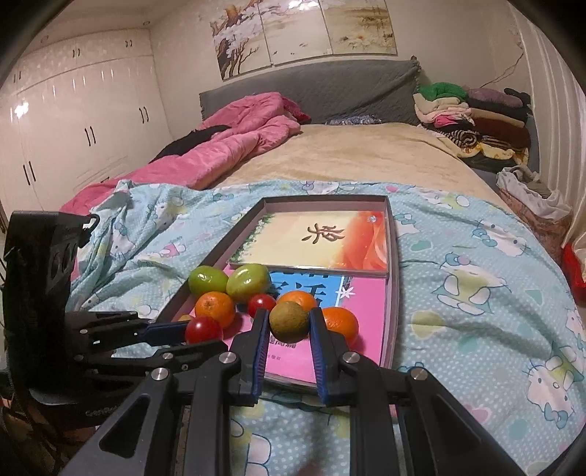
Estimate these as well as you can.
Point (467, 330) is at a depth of 0.153 metres.
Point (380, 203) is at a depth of 0.332 metres.
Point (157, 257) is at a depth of 0.327 metres.
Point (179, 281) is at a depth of 0.290 metres.
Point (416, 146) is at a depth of 0.695 metres.
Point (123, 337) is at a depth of 0.132 metres.
